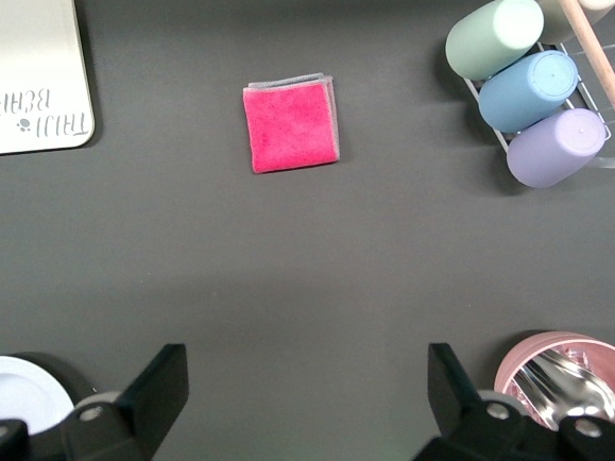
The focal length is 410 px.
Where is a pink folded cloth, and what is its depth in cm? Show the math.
Position in the image: (290, 124)
Edge pixels: (286, 78), (298, 168)
Span in the image = √((298 − 286)² + (168 − 78)²) = 91 px
Actual span ≈ 12.3 cm
Distance = focal length × actual span / span in the image = 410 × 12.3 / 91 = 55.4 cm
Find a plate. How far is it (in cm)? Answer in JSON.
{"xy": [16, 392], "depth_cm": 64.4}
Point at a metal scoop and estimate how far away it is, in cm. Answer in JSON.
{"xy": [575, 383], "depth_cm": 57.6}
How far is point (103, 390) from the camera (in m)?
0.651
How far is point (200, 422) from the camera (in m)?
0.652
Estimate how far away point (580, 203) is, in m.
0.584
